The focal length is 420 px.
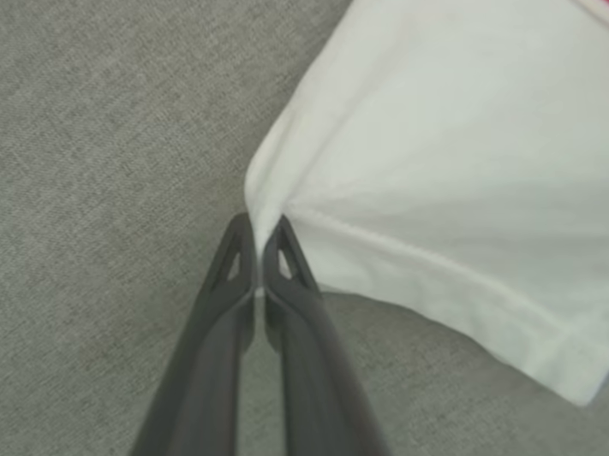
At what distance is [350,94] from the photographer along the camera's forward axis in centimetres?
12.0

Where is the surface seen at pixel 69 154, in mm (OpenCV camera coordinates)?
(-76, -24, 125)

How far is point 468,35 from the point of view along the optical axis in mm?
124

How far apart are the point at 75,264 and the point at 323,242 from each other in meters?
0.08

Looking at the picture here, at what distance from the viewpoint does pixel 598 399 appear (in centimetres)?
14.1

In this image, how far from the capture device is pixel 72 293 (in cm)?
12.9

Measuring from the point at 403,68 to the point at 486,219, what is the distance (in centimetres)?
4.9

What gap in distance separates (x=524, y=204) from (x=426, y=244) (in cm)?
2.9

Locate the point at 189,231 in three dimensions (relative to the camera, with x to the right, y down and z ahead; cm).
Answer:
(-3.6, 0.1, 12.8)

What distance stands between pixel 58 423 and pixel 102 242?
0.06 meters

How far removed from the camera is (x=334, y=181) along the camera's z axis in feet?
0.39

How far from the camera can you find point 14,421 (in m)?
0.13

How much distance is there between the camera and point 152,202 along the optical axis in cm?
12.7

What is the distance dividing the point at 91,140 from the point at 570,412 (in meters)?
0.17

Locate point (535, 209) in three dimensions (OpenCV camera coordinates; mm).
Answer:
(64, -6, 126)

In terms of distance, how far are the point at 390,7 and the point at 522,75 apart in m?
0.04

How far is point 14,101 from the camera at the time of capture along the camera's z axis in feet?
0.40

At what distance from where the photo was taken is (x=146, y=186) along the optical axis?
4.97 inches
